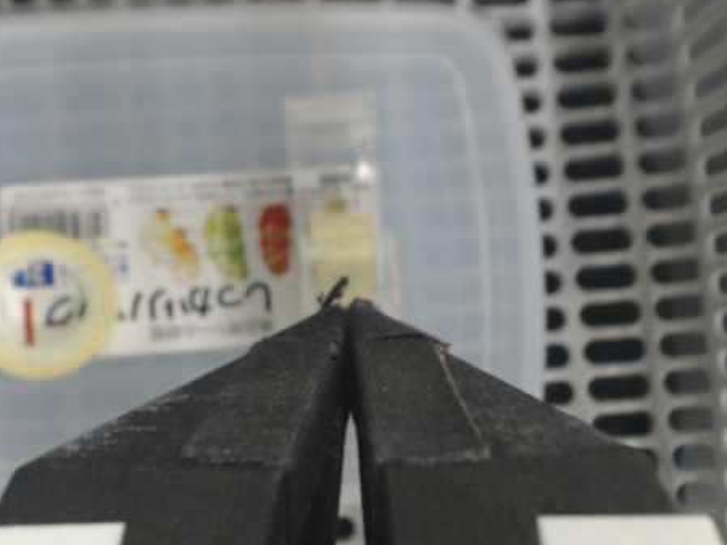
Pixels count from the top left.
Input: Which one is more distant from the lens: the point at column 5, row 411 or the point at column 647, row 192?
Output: The point at column 647, row 192
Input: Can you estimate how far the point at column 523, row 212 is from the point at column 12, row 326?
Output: 6.2 inches
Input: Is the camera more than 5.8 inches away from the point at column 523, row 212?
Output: Yes
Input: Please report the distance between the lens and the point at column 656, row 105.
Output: 15.8 inches
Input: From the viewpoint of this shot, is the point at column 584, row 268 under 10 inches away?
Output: No
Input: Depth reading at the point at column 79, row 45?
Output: 12.3 inches
